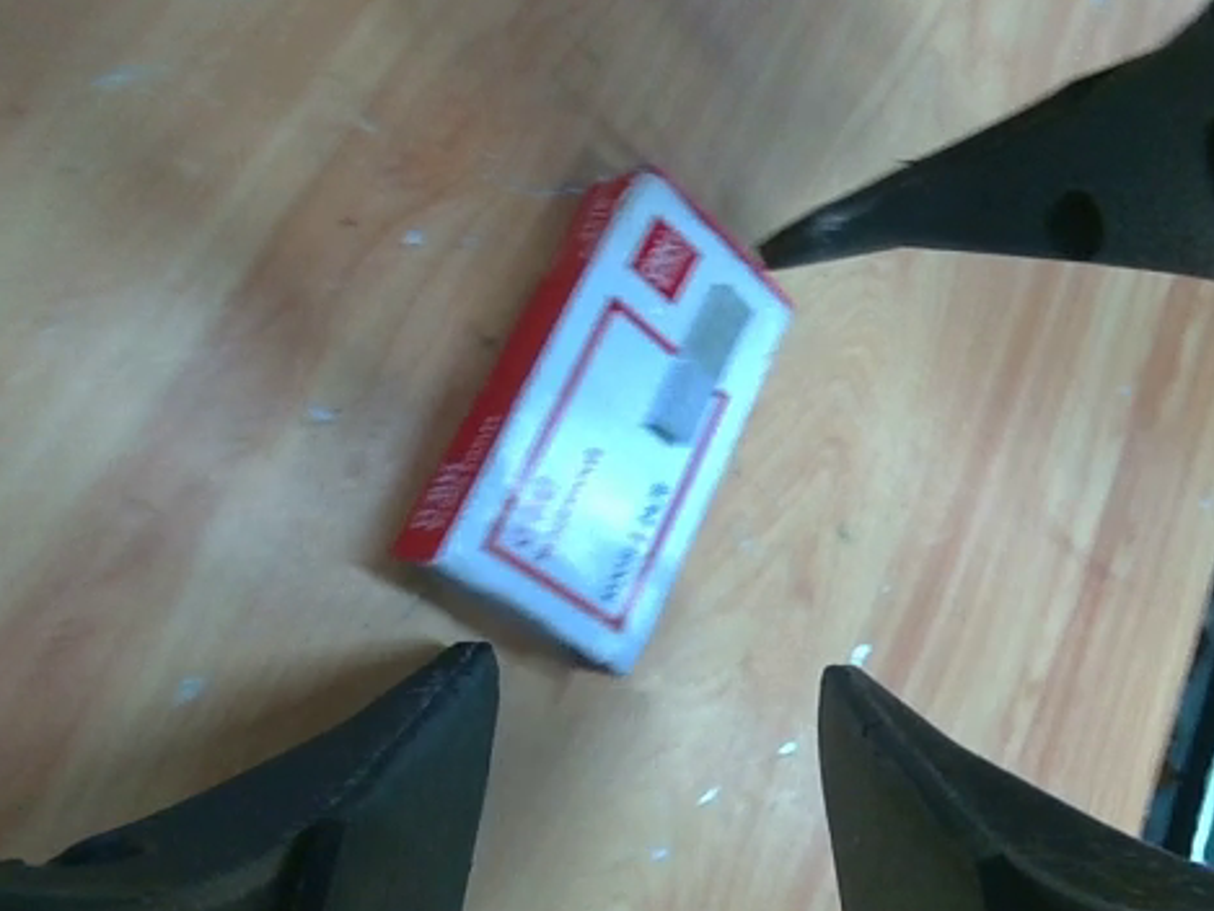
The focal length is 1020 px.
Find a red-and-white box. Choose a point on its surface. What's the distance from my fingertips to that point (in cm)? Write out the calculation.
Where the fingertips would meet: pixel (644, 676), depth ~ 14.9 cm
Red-and-white box: pixel (562, 508), depth ~ 14.5 cm
Forward = object depth - fingertip depth = 14.5 - 14.9 = -0.4 cm
Right of the fingertips ~ -1.2 cm
Down from the fingertips ~ -2.4 cm
Straight-line distance = sqrt(forward**2 + right**2 + down**2) = sqrt((-0.4)**2 + (-1.2)**2 + (-2.4)**2) = 2.7 cm
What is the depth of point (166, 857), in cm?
7.2
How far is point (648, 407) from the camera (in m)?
0.153
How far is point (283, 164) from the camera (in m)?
0.133
